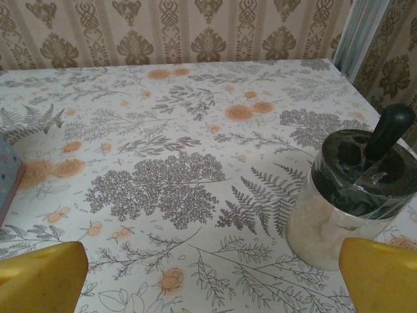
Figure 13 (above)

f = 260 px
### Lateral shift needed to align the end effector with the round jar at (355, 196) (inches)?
Right: 3.4 inches

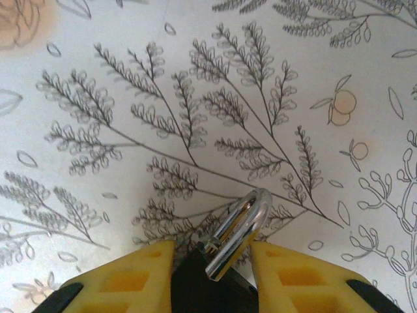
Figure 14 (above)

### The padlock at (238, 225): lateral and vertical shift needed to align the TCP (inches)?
Right: 0.3 inches / up: 0.5 inches

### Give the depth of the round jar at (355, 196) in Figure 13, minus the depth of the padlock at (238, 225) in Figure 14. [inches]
2.4 inches

